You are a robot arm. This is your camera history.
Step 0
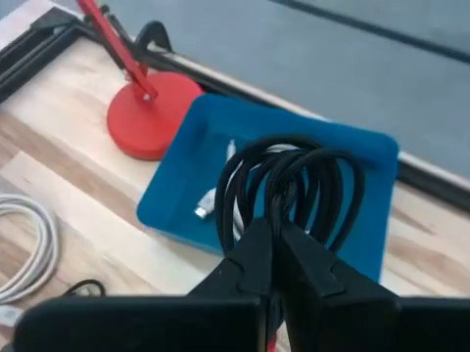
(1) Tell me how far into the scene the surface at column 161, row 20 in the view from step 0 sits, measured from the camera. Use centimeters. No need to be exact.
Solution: Close to 202 cm.
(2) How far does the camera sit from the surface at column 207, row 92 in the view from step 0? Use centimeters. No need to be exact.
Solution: 50 cm.
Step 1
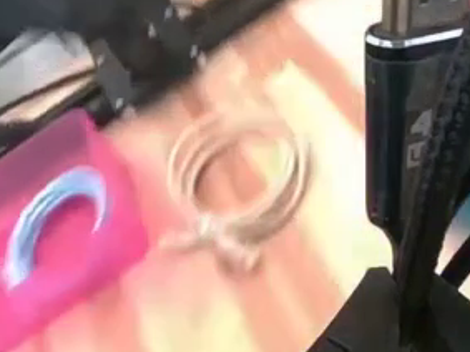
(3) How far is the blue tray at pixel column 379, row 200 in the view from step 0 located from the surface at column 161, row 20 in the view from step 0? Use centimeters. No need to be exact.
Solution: My estimate is 206 cm.
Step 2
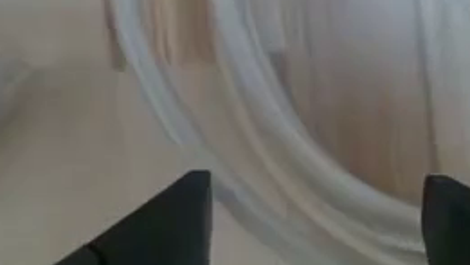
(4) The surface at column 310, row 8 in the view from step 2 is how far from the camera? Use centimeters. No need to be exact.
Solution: It's roughly 14 cm from the lens.
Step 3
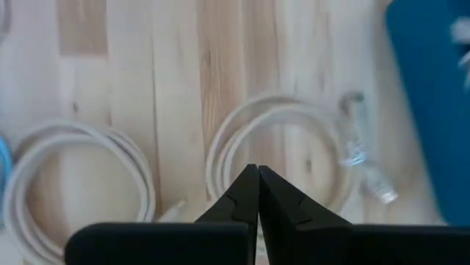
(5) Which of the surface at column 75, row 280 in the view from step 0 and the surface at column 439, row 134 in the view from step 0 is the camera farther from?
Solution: The surface at column 439, row 134 in the view from step 0 is deeper.
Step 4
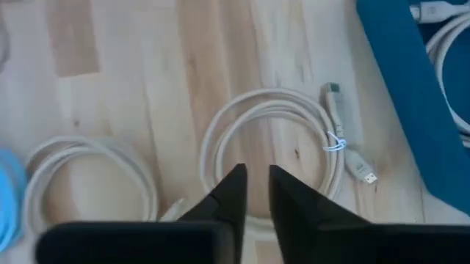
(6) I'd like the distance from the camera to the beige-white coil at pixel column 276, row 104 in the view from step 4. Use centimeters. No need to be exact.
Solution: 25 cm, roughly.
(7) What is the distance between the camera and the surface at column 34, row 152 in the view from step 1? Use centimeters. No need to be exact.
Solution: It's about 66 cm away.
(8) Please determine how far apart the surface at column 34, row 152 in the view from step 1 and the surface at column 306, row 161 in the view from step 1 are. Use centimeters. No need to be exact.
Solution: approx 32 cm
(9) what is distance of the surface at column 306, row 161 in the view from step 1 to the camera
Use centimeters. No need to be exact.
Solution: It's 52 cm away.
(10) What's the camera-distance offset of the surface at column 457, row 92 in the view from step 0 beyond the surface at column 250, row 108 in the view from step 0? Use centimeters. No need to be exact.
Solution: I'd say 114 cm.
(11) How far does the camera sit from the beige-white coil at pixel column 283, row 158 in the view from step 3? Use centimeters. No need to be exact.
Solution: 24 cm.
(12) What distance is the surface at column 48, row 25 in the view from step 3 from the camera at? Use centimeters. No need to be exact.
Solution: It's about 23 cm away.
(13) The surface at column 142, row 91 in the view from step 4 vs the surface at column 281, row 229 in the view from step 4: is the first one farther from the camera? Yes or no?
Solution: yes
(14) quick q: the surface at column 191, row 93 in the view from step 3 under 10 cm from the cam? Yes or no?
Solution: no
